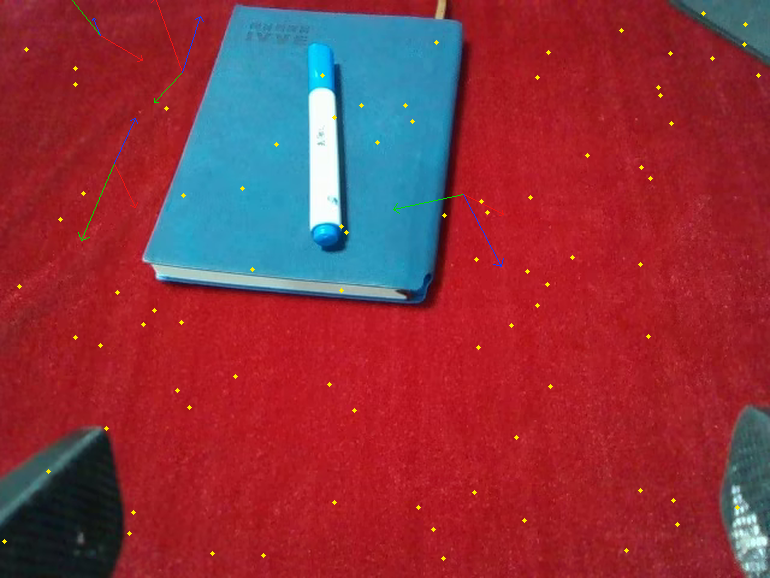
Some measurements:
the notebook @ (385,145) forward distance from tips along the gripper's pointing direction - 319 mm
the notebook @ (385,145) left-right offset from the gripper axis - 5 mm to the left
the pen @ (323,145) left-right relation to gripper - left
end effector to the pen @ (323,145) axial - 303 mm
